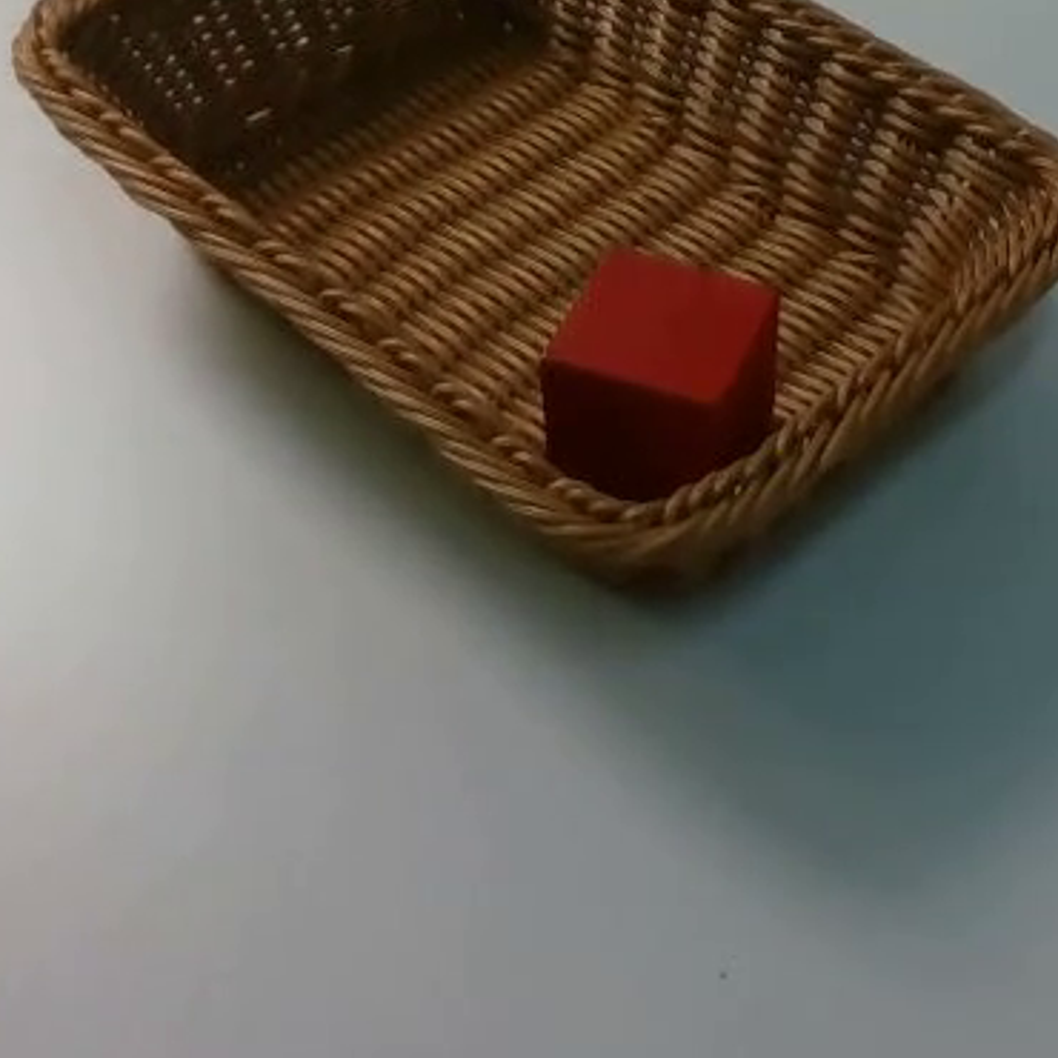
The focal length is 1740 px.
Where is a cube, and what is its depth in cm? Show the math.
Location: (656, 370)
Opposite edges: (546, 354), (774, 411)
Apparent size = sqrt((774 - 546)^2 + (411 - 354)^2) = 235 px
Physical size ≈ 6.4 cm
Distance = focal length * physical size / apparent size = 1740 * 6.4 / 235 = 47.4 cm
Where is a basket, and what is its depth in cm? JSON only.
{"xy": [767, 4], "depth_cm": 54.7}
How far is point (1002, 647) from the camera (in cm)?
46.0
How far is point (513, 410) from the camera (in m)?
0.51
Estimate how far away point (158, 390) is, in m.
0.52
